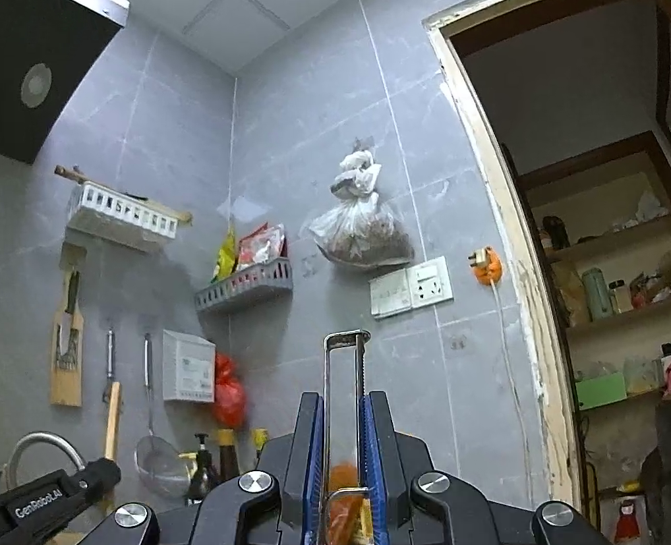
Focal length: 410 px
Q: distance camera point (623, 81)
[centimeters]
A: 142 cm
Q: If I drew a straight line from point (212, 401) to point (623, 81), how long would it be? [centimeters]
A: 214 cm
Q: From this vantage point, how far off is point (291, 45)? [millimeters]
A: 1302 mm
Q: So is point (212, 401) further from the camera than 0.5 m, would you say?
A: yes
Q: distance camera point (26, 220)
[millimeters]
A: 681 mm
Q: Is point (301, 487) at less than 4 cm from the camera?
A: no
